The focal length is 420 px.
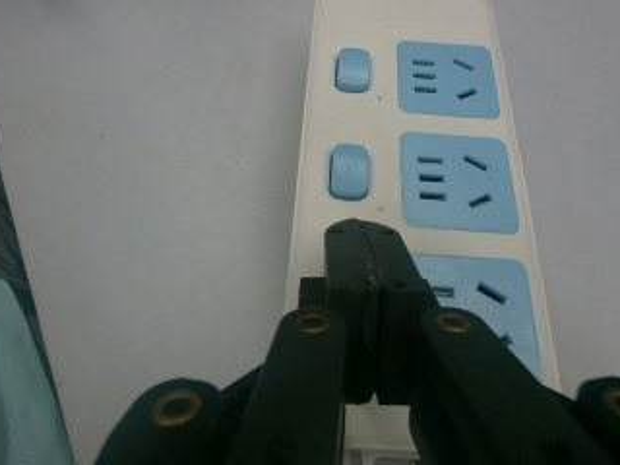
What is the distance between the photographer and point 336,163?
12.5 cm

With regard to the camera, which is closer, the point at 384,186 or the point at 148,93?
the point at 384,186

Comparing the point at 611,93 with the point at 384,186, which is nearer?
the point at 384,186

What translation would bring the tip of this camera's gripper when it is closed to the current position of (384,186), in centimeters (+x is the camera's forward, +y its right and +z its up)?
(1.3, 1.0, 2.0)

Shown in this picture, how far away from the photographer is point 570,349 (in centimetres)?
13.4

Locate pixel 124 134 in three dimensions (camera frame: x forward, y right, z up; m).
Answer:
(0.169, -0.073, 0.039)

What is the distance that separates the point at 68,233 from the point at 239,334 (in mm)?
72

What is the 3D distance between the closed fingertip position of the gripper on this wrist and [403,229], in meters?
0.018

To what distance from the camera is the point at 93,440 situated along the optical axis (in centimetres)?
12.3

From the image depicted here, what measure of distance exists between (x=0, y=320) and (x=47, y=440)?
6.4 centimetres

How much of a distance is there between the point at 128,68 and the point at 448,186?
14.5 centimetres

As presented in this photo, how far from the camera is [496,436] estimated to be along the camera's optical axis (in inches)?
1.85

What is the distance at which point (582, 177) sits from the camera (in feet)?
0.532

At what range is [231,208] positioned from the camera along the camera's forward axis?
0.155 metres

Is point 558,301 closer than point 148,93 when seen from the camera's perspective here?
Yes

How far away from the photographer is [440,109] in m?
0.138

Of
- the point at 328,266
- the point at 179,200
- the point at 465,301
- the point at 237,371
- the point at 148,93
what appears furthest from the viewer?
the point at 148,93

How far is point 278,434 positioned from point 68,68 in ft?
0.631

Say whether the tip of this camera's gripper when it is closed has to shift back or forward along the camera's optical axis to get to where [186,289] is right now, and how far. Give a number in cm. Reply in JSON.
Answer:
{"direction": "forward", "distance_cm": 3.0}

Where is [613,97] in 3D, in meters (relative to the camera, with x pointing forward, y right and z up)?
(0.180, 0.133, 0.059)

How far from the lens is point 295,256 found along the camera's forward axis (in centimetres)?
9.8

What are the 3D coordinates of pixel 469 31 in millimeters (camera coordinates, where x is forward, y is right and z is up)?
(154, 59, 75)

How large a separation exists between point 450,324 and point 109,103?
0.165 metres

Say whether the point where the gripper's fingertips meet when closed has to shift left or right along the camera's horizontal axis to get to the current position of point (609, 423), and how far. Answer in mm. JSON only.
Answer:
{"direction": "right", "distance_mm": 26}

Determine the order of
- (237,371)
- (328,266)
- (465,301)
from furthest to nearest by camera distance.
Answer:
(237,371) > (465,301) > (328,266)

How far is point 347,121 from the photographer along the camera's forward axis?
0.445ft

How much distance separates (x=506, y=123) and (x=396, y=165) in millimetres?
42
